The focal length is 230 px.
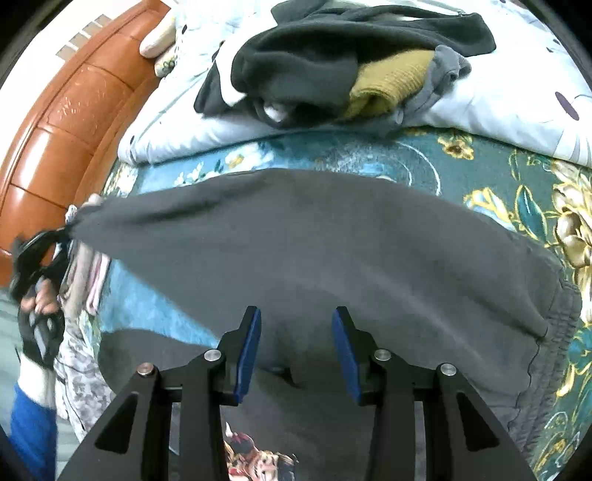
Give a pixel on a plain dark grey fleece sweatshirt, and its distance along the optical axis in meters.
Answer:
(333, 244), 0.187 meters

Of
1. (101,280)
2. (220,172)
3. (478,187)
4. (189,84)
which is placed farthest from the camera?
(101,280)

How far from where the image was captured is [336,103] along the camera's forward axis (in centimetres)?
17.3

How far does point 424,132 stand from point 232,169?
0.27 meters

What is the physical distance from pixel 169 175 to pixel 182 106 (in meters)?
0.16

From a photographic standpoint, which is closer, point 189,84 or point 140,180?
point 189,84

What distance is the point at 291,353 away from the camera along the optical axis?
0.17 meters

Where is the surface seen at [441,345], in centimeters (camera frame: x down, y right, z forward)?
(6.6, 10.5, 13.1)

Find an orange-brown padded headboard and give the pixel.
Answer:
(56, 122)

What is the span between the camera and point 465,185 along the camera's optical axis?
0.17m

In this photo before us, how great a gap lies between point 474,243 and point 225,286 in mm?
219

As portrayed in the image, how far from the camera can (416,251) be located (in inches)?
6.21

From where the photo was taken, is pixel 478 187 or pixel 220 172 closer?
pixel 478 187

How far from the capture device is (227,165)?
32.0 cm

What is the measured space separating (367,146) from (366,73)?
0.09m

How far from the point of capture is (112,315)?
1.297ft

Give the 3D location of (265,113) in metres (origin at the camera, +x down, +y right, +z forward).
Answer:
(-0.153, -0.033, 0.212)

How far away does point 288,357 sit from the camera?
0.572 feet

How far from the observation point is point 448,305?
0.456 ft

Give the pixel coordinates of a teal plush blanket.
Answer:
[518, 174]
